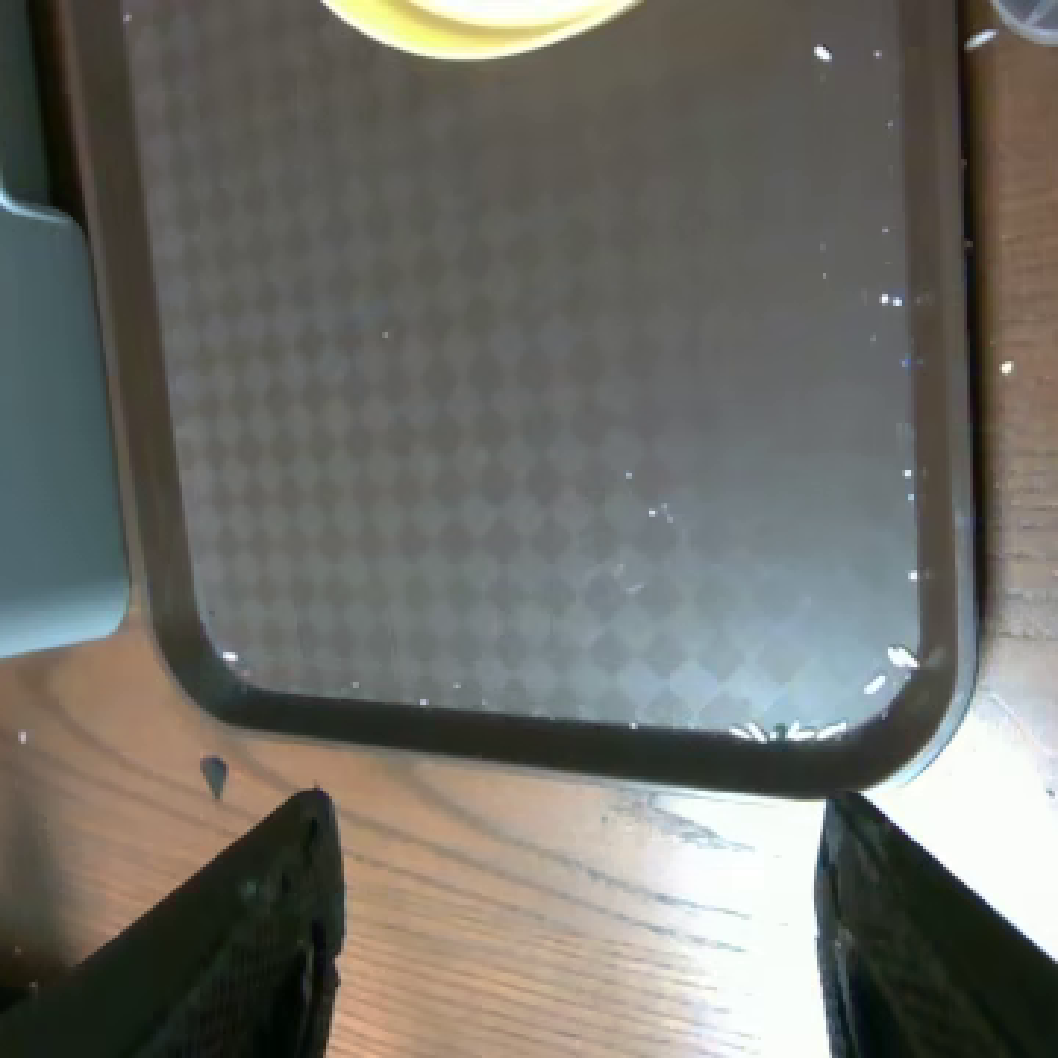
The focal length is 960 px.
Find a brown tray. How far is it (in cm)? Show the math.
Location: (533, 298)
Opposite edges: (509, 60), (509, 759)
Apparent size = 759 - 60 = 699 px
True size: about 21.5 cm
Depth = focal length * true size / apparent size = 960 * 21.5 / 699 = 29.5 cm
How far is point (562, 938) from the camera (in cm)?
32.2
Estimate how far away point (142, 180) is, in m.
0.354
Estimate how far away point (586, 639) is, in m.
0.295
